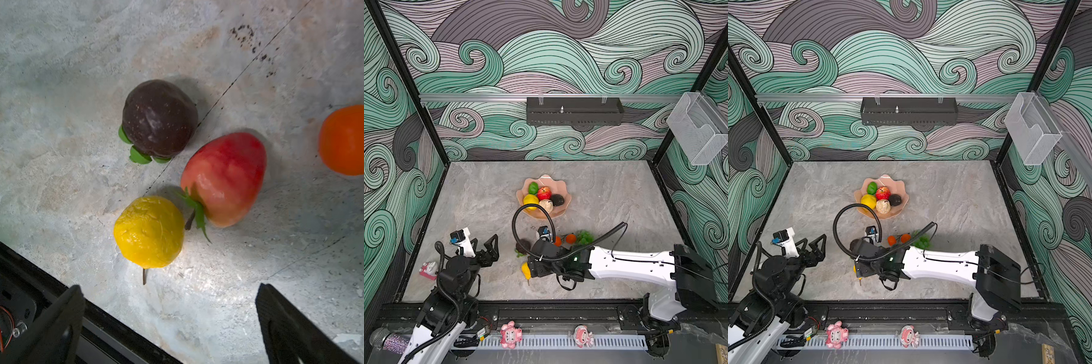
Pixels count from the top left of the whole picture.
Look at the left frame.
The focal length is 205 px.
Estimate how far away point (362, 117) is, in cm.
12.6
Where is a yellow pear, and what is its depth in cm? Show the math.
Location: (149, 231)
Edge pixels: (123, 211), (179, 253)
Size in pixels = √((179 - 123)² + (253 - 211)²) = 70 px
Real size ≈ 5.3 cm
Distance = focal length · real size / size in pixels = 205 · 5.3 / 70 = 15.5 cm
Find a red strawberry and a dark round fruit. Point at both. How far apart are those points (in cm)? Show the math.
Red strawberry: at (224, 178), depth ≈ 13.8 cm
Dark round fruit: at (158, 118), depth ≈ 14.4 cm
Difference in the image plane ≈ 5.9 cm
Depth difference = 14.4 - 13.8 = 0.6 cm
Total distance = √(difference in the image plane² + depth difference²) = √(5.9² + 0.6²) = 5.9 cm
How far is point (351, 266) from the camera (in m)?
0.15
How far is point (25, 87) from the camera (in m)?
0.26
